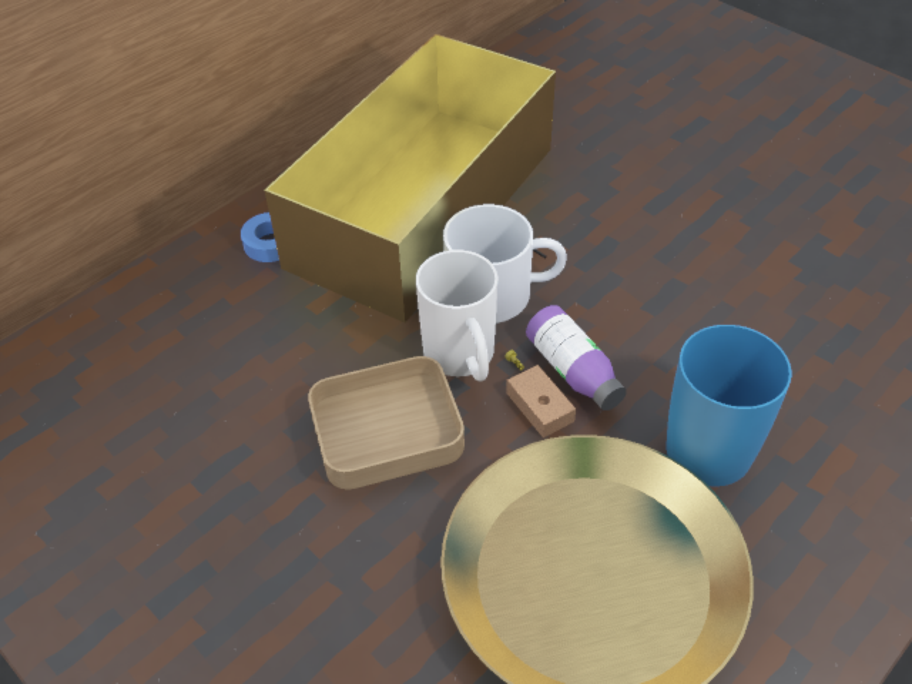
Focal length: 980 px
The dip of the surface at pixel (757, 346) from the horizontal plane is 90°.
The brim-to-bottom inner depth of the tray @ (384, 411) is 0.026 metres.
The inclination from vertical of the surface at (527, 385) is 90°.
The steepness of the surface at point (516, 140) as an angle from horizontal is 90°.
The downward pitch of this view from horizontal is 49°.
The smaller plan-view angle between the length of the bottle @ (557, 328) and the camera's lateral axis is 59°.
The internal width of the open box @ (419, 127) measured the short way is 0.160 metres.
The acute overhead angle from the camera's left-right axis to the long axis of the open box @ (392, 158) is 59°.
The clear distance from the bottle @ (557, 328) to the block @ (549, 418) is 0.014 metres.
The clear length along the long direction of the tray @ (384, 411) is 0.128 metres.
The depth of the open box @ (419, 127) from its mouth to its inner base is 0.112 metres.
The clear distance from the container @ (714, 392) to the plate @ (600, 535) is 0.007 metres.
